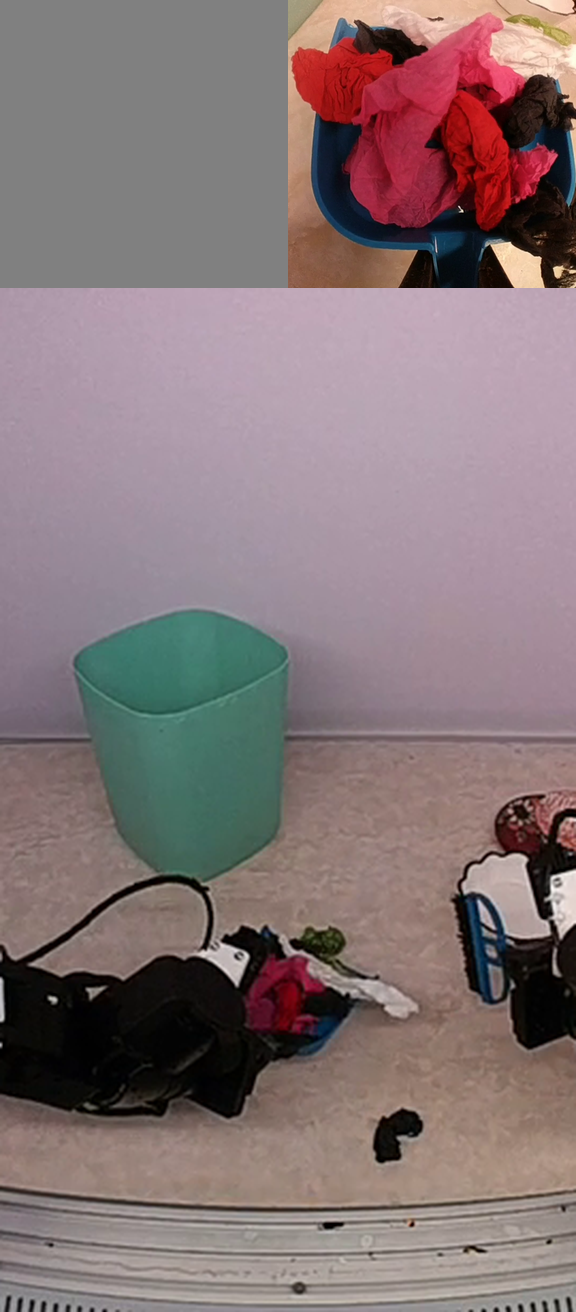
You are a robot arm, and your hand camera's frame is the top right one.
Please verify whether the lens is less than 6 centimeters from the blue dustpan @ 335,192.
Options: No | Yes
No
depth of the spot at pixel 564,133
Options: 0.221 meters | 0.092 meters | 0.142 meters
0.092 meters
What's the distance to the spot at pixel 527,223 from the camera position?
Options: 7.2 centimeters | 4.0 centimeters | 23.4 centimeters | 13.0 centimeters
7.2 centimeters
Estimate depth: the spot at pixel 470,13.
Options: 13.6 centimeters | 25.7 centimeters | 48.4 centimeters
25.7 centimeters
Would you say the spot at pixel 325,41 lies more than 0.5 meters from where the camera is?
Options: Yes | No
No
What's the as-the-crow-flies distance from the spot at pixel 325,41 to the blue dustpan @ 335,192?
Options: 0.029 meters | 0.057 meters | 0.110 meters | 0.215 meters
0.215 meters
